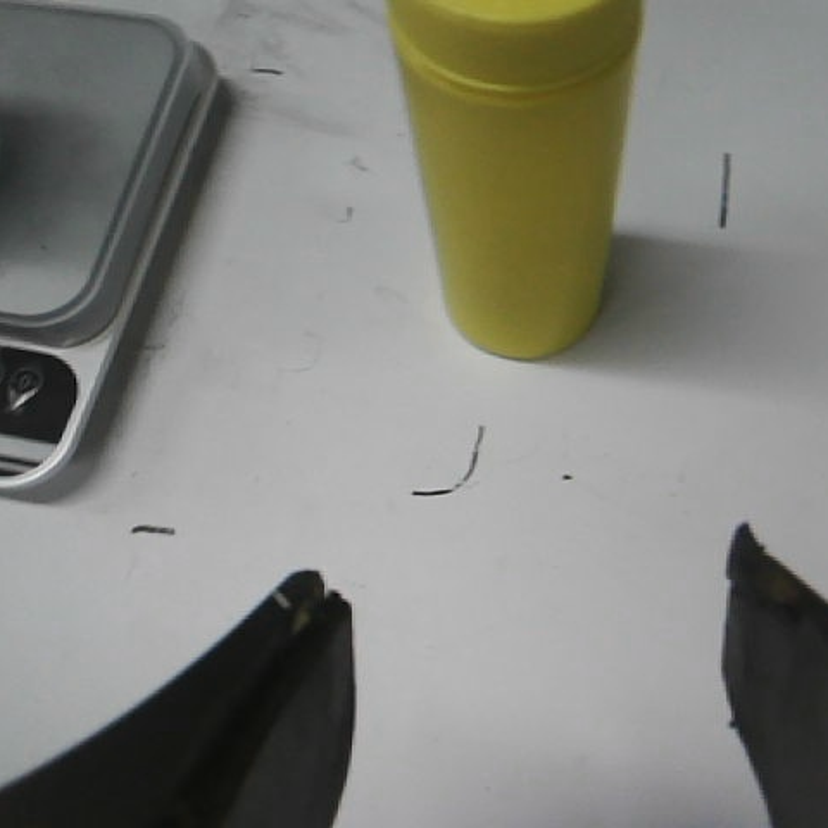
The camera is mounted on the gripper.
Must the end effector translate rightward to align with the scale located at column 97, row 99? no
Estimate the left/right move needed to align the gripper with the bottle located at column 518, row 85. 3 millimeters to the left
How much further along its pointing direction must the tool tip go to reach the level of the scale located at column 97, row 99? 248 millimeters
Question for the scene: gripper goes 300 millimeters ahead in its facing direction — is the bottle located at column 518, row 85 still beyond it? no
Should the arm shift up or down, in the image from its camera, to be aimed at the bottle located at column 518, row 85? up
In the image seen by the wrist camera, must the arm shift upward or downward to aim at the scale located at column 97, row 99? up
